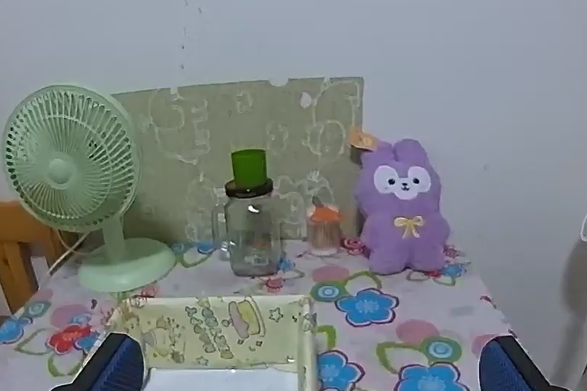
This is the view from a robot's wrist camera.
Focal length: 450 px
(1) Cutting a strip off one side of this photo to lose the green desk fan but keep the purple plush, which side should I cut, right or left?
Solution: left
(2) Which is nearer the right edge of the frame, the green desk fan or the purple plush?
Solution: the purple plush
